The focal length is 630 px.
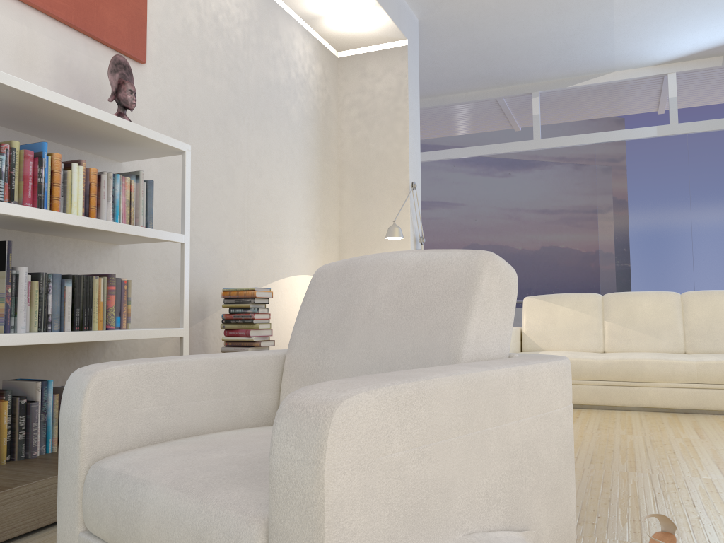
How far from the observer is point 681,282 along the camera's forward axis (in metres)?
7.14

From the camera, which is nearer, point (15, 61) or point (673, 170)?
point (15, 61)

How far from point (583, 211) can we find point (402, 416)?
1382 centimetres

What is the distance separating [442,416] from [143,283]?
2.77m

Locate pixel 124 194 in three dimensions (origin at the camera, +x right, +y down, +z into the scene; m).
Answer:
(-1.08, -0.35, 2.84)

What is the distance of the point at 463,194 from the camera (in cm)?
1299

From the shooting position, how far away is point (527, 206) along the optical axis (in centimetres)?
1343

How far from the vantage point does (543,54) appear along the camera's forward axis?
702 centimetres

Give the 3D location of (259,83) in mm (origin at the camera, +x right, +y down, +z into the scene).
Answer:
(-772, -1409, 4706)

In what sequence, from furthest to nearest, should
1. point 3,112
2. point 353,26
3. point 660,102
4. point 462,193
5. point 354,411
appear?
point 462,193 → point 660,102 → point 353,26 → point 3,112 → point 354,411

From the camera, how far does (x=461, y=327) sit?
1.45m

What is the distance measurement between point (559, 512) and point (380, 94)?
4.99 meters

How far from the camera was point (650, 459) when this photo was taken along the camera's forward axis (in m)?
2.92

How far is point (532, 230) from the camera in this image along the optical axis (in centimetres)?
1342

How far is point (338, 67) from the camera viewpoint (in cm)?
607

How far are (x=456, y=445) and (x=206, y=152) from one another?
3365mm

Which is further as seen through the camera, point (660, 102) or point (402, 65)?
point (660, 102)

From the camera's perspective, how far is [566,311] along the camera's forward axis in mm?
5170

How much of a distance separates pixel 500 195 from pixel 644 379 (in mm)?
9265

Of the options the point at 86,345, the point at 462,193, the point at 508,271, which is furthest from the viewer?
the point at 462,193

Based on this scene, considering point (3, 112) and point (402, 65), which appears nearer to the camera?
point (3, 112)

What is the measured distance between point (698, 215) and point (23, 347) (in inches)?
273

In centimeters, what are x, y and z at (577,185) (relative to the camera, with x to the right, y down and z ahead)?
(476, -190, 1386)
